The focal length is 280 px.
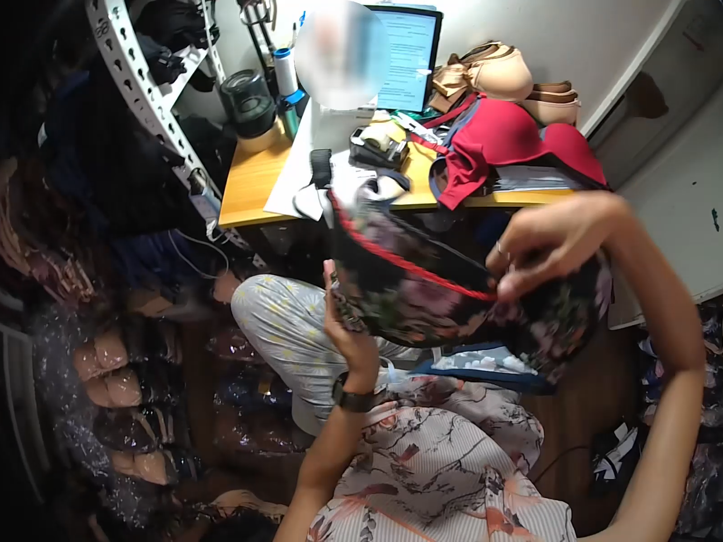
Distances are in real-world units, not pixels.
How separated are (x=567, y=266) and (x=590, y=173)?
0.413m

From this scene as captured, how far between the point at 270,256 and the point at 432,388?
446mm

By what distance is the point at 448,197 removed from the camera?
16.19 inches

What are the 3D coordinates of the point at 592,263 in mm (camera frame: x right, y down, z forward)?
(183, -7, 164)

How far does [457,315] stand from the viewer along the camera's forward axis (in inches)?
6.51

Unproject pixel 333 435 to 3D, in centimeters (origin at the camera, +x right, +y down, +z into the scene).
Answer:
(-4.0, 20.4, 30.3)

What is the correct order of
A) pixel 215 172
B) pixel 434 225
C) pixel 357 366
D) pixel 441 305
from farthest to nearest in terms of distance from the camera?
pixel 215 172
pixel 434 225
pixel 357 366
pixel 441 305

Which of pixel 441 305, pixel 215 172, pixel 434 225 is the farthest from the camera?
pixel 215 172

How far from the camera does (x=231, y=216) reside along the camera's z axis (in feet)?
1.412

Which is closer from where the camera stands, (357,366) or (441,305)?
(441,305)

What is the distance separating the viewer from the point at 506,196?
431mm

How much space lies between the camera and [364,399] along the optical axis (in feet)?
1.017

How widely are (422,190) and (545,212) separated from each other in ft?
0.954

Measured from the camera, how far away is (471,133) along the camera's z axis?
16.28 inches

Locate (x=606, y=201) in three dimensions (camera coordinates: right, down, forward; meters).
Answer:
(0.171, -0.051, 0.134)

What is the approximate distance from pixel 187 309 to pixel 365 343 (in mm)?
801

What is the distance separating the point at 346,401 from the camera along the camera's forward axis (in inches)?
11.99

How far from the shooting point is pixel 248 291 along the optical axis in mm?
443

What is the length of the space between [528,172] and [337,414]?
1.752 feet

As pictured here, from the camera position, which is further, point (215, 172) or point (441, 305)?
point (215, 172)

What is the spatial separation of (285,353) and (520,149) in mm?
554

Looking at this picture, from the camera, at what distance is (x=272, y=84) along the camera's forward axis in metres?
0.465
